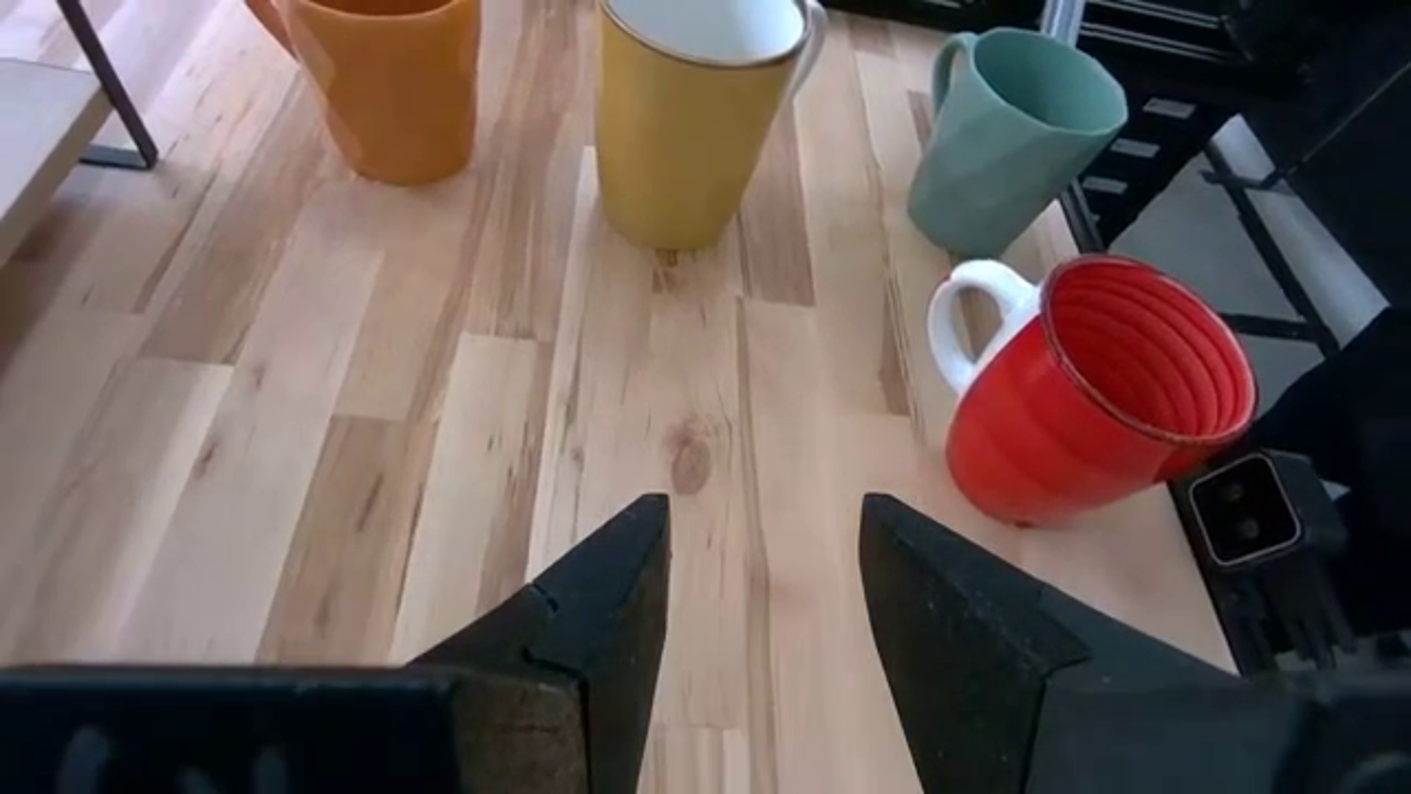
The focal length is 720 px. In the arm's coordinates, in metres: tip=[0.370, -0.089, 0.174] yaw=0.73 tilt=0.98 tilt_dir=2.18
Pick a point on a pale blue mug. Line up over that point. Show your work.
Pale blue mug: pixel (986, 166)
Spot straight below the gripper: (646, 746)
Offset right in the picture ≈ 0.159 m
Offset up in the picture ≈ 0.275 m
Picture right, in the arm's axes = (cos(yaw), sin(yaw)) = (cos(0.73), sin(0.73)) = (0.745, 0.667)
Picture up, in the arm's axes = (-sin(yaw), cos(yaw)) = (-0.667, 0.745)
Move = offset right × picture right + offset up × picture up = 0.159 × (0.745, 0.667) + 0.275 × (-0.667, 0.745) = (-0.065, 0.311) m
Target = tip + move = (0.370, -0.089) + (-0.065, 0.311) = (0.305, 0.222) m
Length of the move = √((-0.065)² + 0.311²) = 0.318 m
Lined up already (within 0.02 m)? 0.318 ≥ 0.02, so no
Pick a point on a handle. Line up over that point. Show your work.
Handle: pixel (982, 274)
Spot straight below the gripper: (646, 746)
Offset right in the picture ≈ 0.120 m
Offset up in the picture ≈ 0.167 m
Picture right, in the arm's axes = (cos(yaw), sin(yaw)) = (cos(0.73), sin(0.73)) = (0.745, 0.667)
Picture up, in the arm's axes = (-sin(yaw), cos(yaw)) = (-0.667, 0.745)
Move = offset right × picture right + offset up × picture up = 0.120 × (0.745, 0.667) + 0.167 × (-0.667, 0.745) = (-0.022, 0.204) m
Target = tip + move = (0.370, -0.089) + (-0.022, 0.204) = (0.348, 0.115) m
Length of the move = √((-0.022)² + 0.204²) = 0.205 m
Lined up already (within 0.02 m)? 0.205 ≥ 0.02, so no
